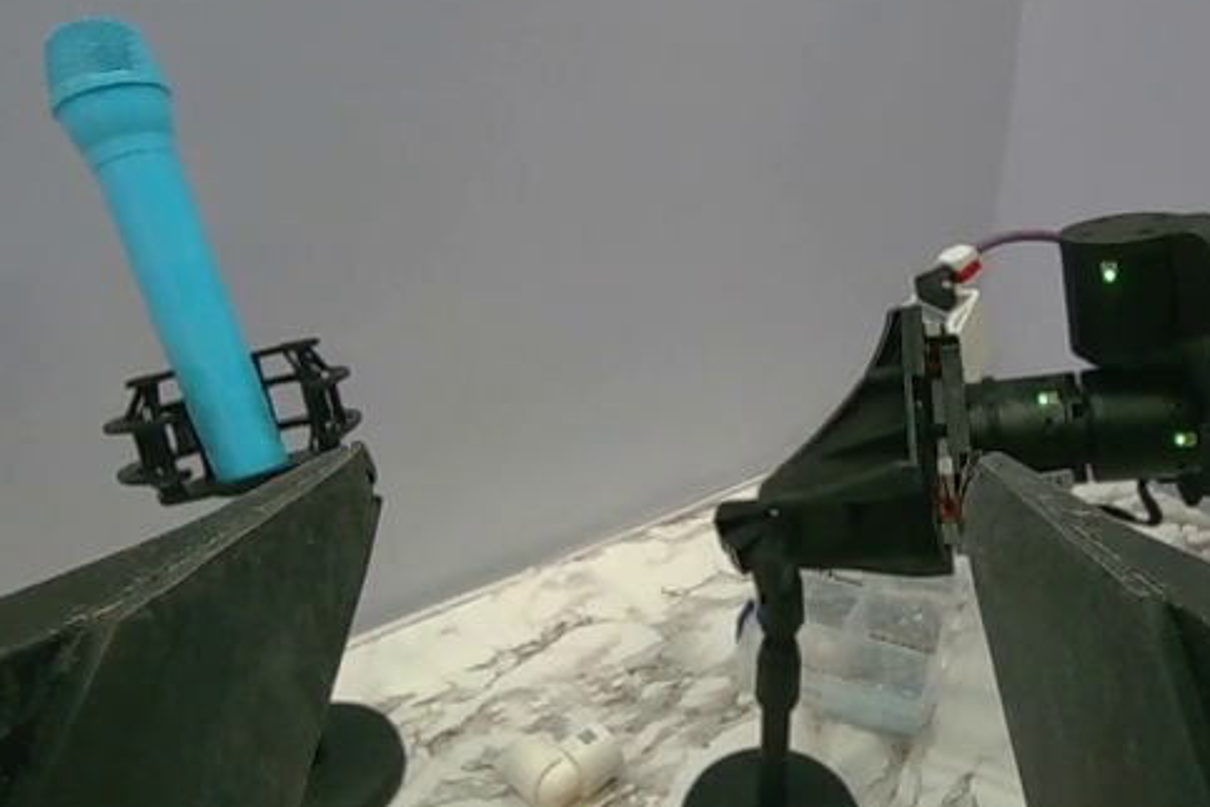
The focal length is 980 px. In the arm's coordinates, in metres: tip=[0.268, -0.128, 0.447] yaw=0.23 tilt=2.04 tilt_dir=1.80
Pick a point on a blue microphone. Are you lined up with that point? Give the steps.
Blue microphone: pixel (103, 78)
Going straight down, the gripper lands: below the picture
Offset right in the picture ≈ -0.258 m
Offset up in the picture ≈ 0.306 m
Picture right, in the arm's axes = (cos(yaw), sin(yaw)) = (cos(0.23), sin(0.23)) = (0.974, 0.228)
Picture up, in the arm's axes = (-sin(yaw), cos(yaw)) = (-0.228, 0.974)
Move = offset right * picture right + offset up * picture up = -0.258 * (0.974, 0.228) + 0.306 * (-0.228, 0.974) = (-0.321, 0.239) m
Goal = tip + move = (0.268, -0.128) + (-0.321, 0.239) = (-0.053, 0.111) m
Distance to move = sqrt((-0.321)^2 + 0.239^2) = 0.400 m
Lined up (within 0.02 m)? 0.400 >= 0.02, so no
